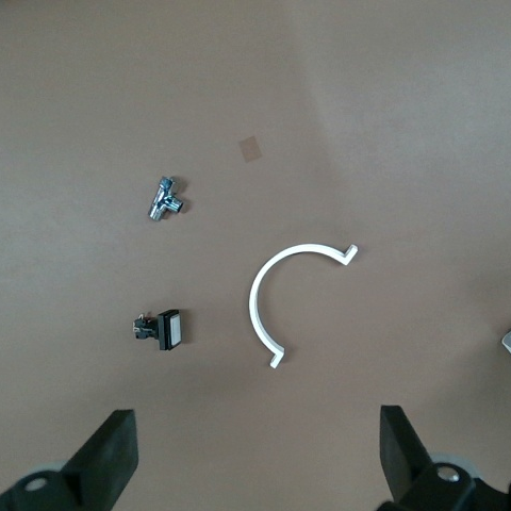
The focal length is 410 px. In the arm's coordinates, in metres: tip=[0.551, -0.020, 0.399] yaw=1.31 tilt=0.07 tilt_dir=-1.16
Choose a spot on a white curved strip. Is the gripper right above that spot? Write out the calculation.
White curved strip: at (310, 247)
Spot straight below the gripper: (294, 267)
Offset right in the image ≈ 0.021 m
Offset up in the image ≈ 0.027 m
Image right, in the arm's axes = (cos(yaw), sin(yaw)) = (cos(1.31), sin(1.31)) = (0.258, 0.966)
Image up, in the arm's axes = (-sin(yaw), cos(yaw)) = (-0.966, 0.258)
Move = offset right * image right + offset up * image up = 0.021 * (0.258, 0.966) + 0.027 * (-0.966, 0.258) = (-0.021, 0.027) m
Target = tip + move = (0.551, -0.020) + (-0.021, 0.027) = (0.530, 0.007) m
Length of the move = sqrt((-0.021)^2 + 0.027^2) = 0.034 m
Lined up (within 0.02 m)? 0.034 >= 0.02, so no
